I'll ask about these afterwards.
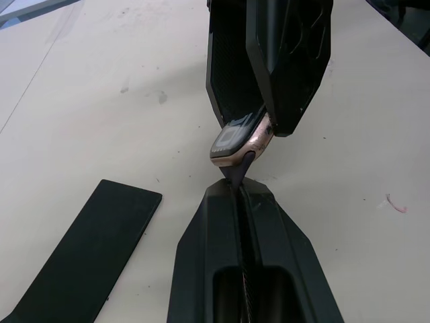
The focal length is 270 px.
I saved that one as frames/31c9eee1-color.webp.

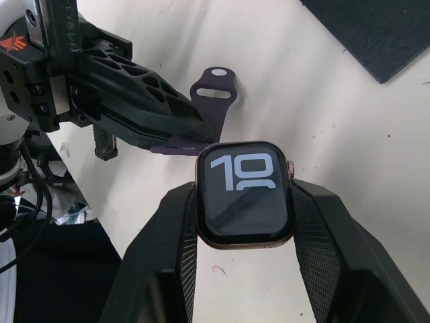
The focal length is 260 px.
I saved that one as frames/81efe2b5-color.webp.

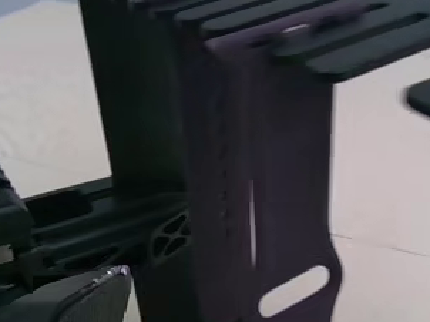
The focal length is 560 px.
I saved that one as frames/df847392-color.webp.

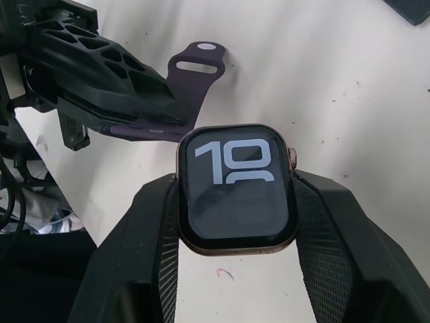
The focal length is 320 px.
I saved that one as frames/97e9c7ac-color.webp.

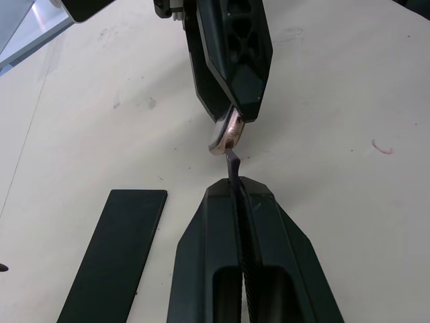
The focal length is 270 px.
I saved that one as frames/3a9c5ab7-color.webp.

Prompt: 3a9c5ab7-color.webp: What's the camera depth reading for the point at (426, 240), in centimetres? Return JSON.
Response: {"answer_cm": 10.8}

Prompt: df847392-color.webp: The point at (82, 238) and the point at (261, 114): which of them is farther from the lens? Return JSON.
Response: {"answer": "point at (82, 238)"}

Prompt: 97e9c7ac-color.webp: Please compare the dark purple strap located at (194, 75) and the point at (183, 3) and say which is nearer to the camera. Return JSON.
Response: {"answer": "dark purple strap located at (194, 75)"}

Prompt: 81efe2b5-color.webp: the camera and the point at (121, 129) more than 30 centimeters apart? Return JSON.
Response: {"answer": false}

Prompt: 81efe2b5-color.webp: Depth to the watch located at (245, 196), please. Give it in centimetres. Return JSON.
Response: {"answer_cm": 9.0}

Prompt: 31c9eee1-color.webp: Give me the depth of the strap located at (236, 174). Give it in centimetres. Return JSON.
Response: {"answer_cm": 9.0}

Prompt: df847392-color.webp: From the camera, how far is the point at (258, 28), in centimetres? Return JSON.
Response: {"answer_cm": 11.3}

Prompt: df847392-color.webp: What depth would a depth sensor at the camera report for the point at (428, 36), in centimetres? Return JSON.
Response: {"answer_cm": 10.0}

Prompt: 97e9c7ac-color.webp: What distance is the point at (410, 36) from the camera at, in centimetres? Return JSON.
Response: {"answer_cm": 11.7}

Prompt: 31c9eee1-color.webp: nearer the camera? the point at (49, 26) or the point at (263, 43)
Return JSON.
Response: {"answer": "point at (263, 43)"}

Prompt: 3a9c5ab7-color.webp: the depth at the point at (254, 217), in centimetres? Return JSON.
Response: {"answer_cm": 7.0}

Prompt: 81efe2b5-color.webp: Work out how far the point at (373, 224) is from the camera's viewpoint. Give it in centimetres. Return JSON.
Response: {"answer_cm": 11.5}

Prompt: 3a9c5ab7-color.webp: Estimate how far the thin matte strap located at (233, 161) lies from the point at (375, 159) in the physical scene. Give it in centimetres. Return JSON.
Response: {"answer_cm": 8.9}

